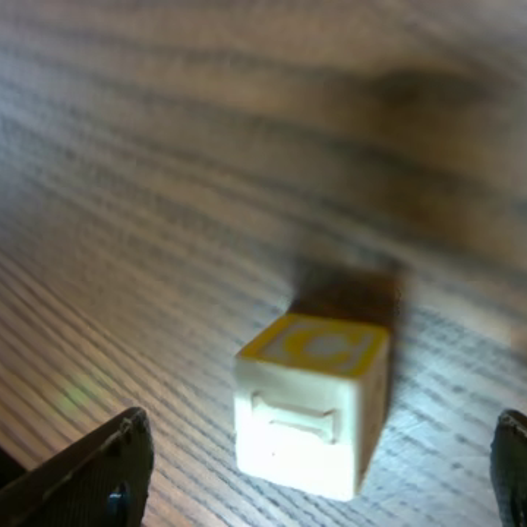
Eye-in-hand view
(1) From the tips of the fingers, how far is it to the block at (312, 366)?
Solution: 0.015 m
